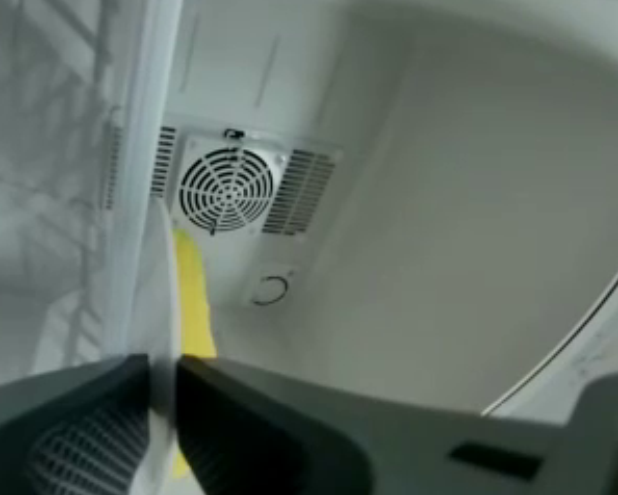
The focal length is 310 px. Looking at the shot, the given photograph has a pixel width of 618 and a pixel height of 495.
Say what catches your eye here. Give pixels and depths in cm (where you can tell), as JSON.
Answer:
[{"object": "plate", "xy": [165, 313]}, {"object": "round fan grille", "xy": [227, 186], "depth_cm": 24.2}]

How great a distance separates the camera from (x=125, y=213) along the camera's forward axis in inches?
2.69

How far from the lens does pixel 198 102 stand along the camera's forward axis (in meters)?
0.198

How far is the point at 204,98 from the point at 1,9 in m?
0.153

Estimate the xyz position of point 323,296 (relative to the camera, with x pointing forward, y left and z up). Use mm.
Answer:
(350, -16, -51)

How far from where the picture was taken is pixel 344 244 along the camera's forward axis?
33.1 cm

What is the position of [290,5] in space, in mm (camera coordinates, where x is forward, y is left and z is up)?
(184, -1, 162)

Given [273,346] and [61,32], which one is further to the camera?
[273,346]

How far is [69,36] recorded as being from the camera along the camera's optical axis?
126 millimetres

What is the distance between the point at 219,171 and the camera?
232 millimetres

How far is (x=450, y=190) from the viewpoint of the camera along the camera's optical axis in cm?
24.2

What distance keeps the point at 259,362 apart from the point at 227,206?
179mm

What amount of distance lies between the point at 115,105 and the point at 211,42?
79mm

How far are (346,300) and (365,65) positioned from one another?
0.209 meters

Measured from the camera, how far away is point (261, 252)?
1.043ft

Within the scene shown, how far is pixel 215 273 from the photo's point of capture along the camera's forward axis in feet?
1.024

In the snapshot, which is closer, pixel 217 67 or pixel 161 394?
pixel 161 394
